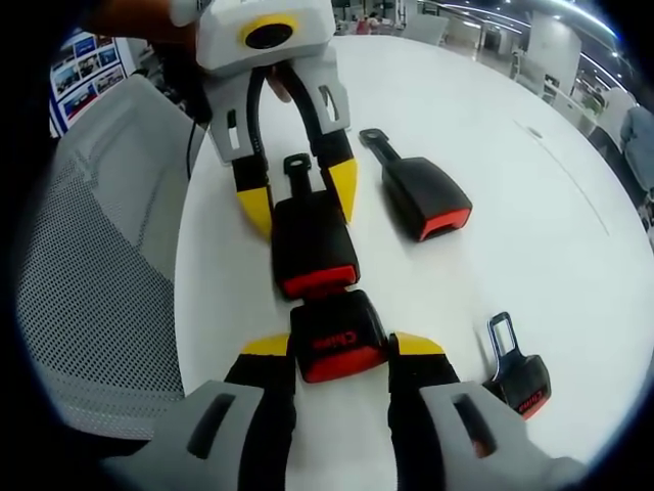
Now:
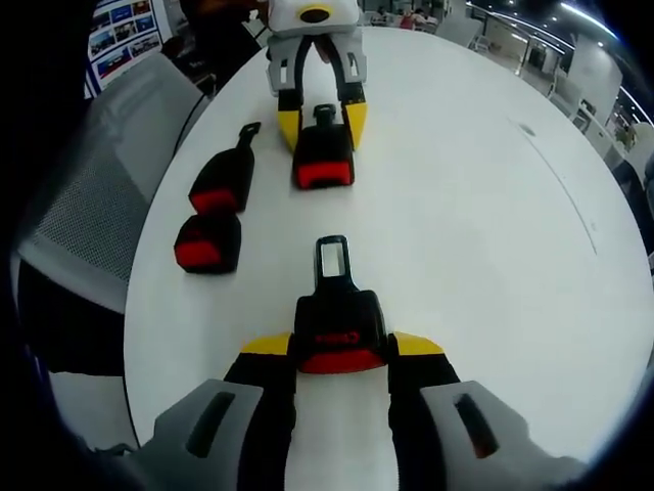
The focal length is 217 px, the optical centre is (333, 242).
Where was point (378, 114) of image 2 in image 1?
[425, 131]
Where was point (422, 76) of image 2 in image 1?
[428, 82]
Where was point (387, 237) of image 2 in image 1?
[505, 272]
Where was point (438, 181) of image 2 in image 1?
[511, 203]
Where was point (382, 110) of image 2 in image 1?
[426, 127]
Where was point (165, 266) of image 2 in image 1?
hidden
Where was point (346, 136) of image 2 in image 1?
moved
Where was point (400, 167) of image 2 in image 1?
[480, 193]
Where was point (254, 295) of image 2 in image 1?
hidden
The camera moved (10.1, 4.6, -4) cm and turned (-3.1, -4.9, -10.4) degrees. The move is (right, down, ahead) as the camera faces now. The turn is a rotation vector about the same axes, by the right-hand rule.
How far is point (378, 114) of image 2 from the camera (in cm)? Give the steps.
In image 1: (425, 131)
Lens distortion: too large to triangulate
Depth ≈ 25.4 cm
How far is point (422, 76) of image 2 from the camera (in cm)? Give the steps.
In image 1: (428, 82)
Lens distortion: too large to triangulate
Depth ≈ 34.9 cm
